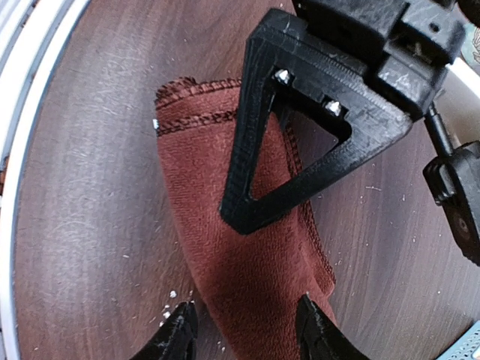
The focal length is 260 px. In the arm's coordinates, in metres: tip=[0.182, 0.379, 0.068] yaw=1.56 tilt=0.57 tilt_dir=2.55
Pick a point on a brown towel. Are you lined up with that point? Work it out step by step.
Brown towel: pixel (252, 277)
Going straight down, the gripper lands at: (234, 298)
Error right in the picture: about 0.008 m
Error up in the picture: about 0.011 m
Picture right, in the arm's axes = (cos(yaw), sin(yaw)) = (cos(1.56), sin(1.56)) = (0.011, 1.000)
Picture up, in the arm's axes = (-sin(yaw), cos(yaw)) = (-1.000, 0.011)
Move = error right * picture right + error up * picture up = 0.008 * (0.011, 1.000) + 0.011 * (-1.000, 0.011) = (-0.011, 0.008) m
New position = tip + move = (0.182, 0.379) + (-0.011, 0.008) = (0.171, 0.387) m
Length of the move = sqrt((-0.011)^2 + 0.008^2) = 0.014 m
Lined up (within 0.02 m)? 0.014 < 0.02, so yes
